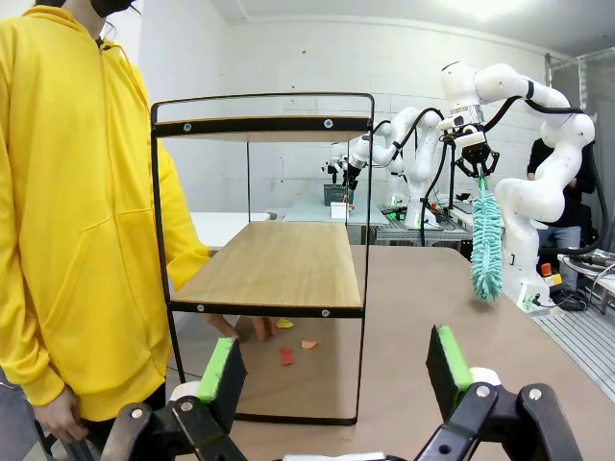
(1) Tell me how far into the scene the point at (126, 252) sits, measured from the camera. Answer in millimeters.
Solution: ~475 mm
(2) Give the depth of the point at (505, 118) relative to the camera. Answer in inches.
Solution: ~131.5 in
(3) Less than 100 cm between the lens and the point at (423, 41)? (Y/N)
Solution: N
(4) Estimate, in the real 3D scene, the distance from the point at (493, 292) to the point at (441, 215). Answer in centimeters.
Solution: ~185.9 cm
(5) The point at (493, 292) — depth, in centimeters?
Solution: ~64.5 cm
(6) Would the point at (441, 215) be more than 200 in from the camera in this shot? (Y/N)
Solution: N
